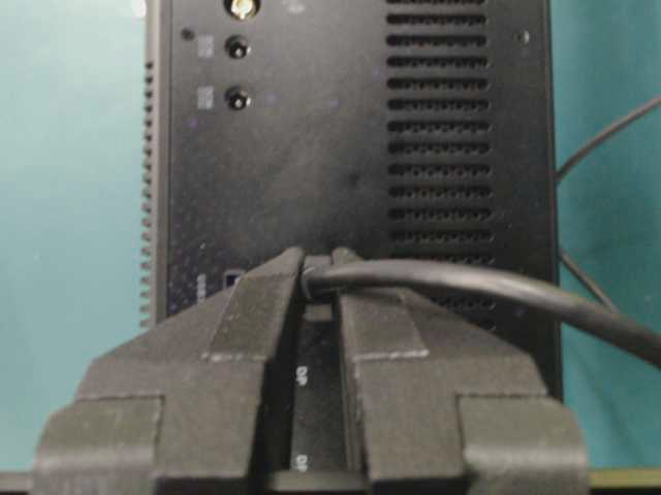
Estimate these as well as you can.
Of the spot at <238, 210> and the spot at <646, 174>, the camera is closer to the spot at <238, 210>.
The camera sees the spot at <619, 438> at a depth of 388 mm.
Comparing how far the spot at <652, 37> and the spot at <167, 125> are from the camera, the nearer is the spot at <167, 125>.
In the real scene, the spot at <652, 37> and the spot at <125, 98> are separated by 314 mm, point to point.
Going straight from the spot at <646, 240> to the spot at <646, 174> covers 39 mm.
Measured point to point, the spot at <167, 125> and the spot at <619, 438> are 324 mm apart.
